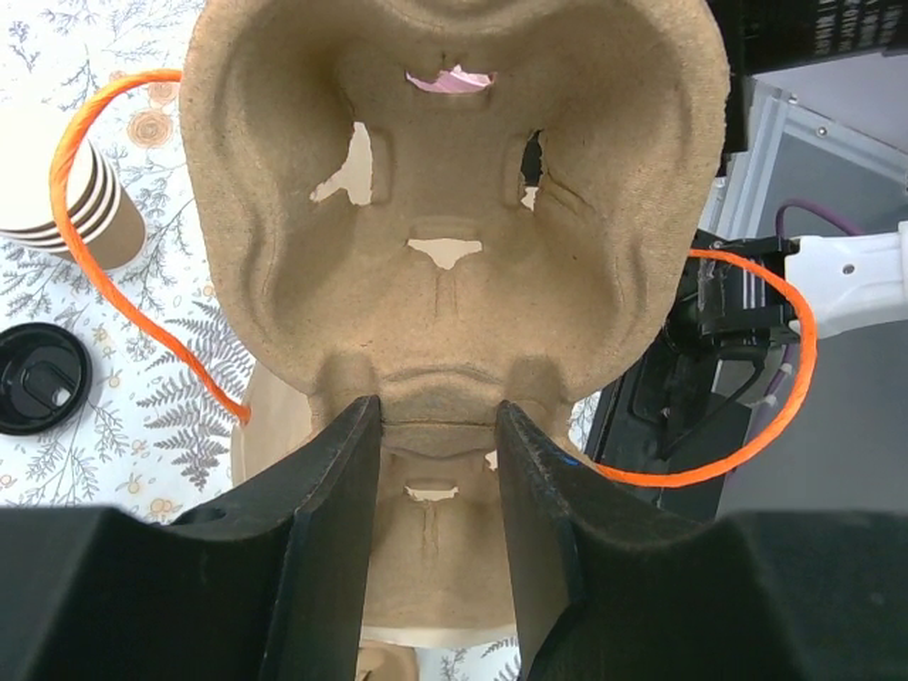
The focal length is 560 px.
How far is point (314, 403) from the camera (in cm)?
14.8
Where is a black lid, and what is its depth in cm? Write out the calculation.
Pixel: (46, 362)
Endpoints: (46, 324), (46, 429)
Size in pixels = 429 - 324 = 105 px
True size ~ 8.4 cm
Distance = focal length * true size / size in pixels = 560 * 8.4 / 105 = 44.8 cm
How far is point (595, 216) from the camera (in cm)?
12.5
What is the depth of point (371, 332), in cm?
14.9
